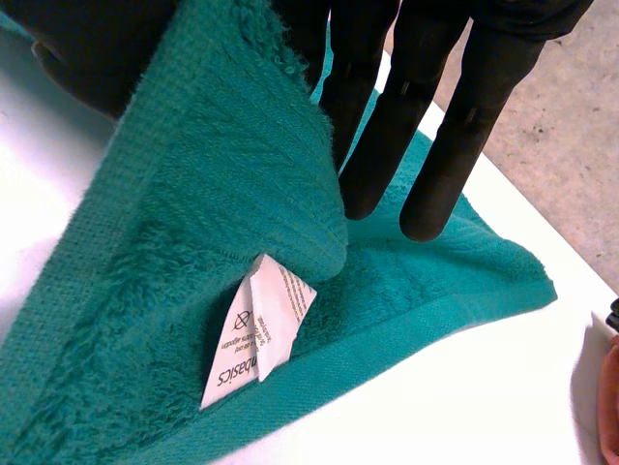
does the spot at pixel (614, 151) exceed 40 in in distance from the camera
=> no
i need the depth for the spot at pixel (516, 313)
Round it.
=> 11 in
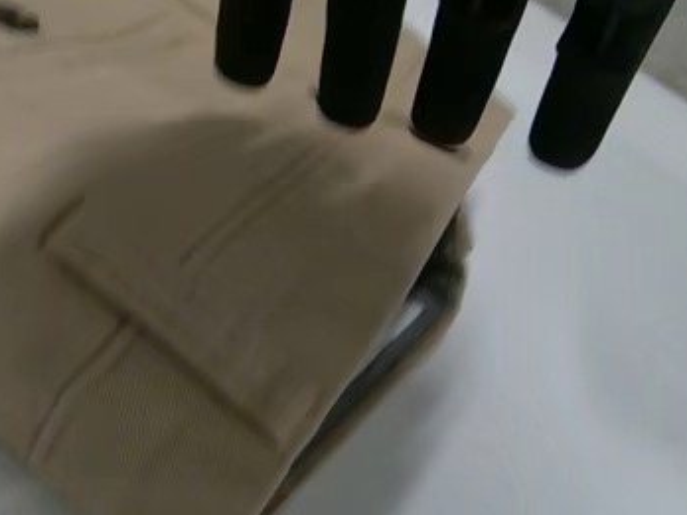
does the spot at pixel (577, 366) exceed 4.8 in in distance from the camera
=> yes
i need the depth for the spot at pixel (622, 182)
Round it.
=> 16 in
